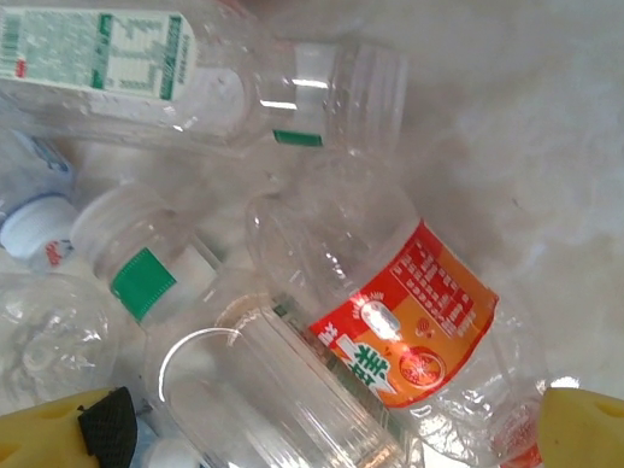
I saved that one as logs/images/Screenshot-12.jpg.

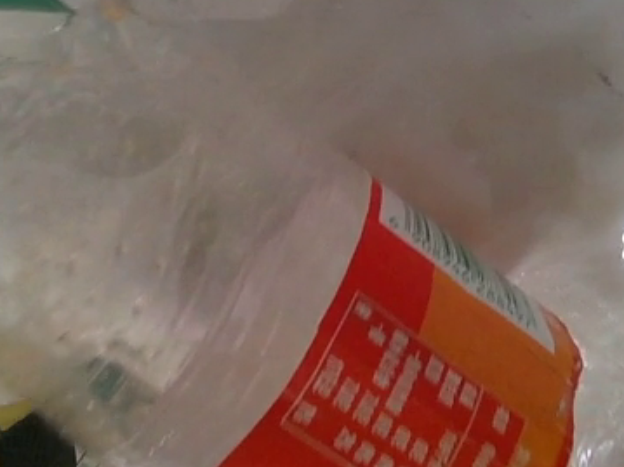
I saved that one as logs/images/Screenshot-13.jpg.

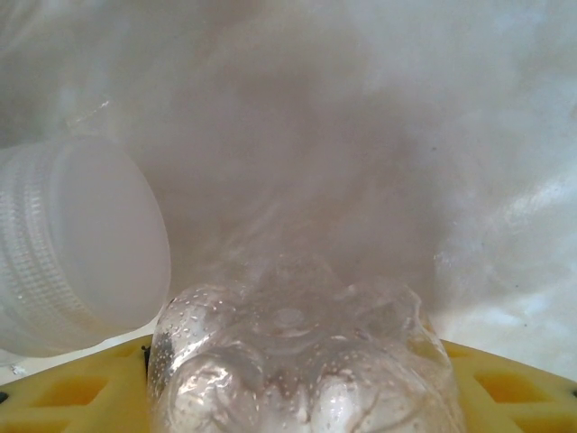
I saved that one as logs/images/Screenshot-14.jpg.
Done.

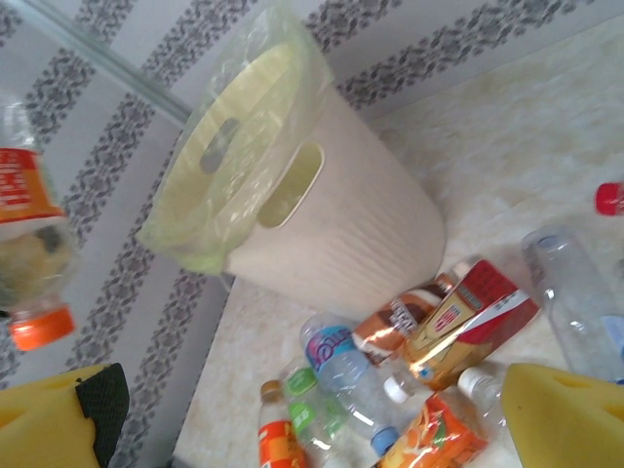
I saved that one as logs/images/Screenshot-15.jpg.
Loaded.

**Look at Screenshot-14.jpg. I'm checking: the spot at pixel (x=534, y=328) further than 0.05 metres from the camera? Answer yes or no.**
yes

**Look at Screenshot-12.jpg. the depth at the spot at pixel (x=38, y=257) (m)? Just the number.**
0.204

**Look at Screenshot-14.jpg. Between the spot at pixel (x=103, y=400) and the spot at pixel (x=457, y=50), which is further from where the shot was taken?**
spot at pixel (x=457, y=50)

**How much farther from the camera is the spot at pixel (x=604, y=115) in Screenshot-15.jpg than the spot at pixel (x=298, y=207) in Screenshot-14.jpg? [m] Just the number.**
0.343

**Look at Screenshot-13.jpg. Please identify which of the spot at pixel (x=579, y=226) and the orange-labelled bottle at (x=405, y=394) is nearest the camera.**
orange-labelled bottle at (x=405, y=394)

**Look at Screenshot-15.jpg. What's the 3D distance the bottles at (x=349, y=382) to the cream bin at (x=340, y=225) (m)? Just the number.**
0.200

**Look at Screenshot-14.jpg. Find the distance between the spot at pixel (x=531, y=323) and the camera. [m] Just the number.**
0.104

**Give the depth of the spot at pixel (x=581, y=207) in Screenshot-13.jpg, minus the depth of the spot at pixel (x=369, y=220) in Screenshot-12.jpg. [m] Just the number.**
-0.035

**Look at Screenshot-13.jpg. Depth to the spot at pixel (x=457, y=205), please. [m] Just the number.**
0.126

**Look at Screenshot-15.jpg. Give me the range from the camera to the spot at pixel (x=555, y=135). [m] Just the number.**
0.470

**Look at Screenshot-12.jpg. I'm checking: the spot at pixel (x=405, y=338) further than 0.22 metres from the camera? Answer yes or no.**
no

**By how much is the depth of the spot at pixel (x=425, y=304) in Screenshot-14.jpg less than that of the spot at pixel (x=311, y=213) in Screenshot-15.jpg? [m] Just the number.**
0.256

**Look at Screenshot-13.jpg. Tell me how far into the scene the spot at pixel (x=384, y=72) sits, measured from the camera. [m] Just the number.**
0.119

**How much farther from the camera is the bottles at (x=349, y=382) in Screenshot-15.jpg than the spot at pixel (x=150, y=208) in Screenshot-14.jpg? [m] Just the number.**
0.368

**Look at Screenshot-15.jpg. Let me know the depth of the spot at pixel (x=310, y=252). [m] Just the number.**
0.388

